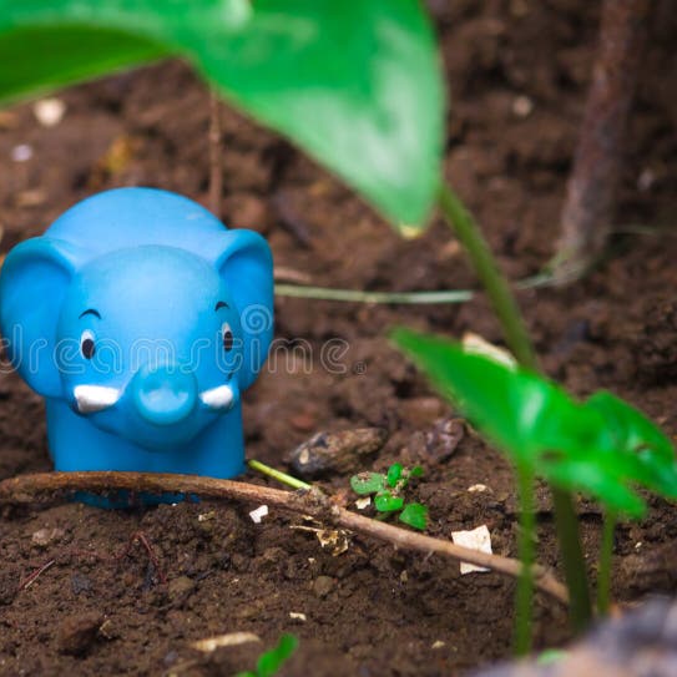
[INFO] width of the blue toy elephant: 2 inches.
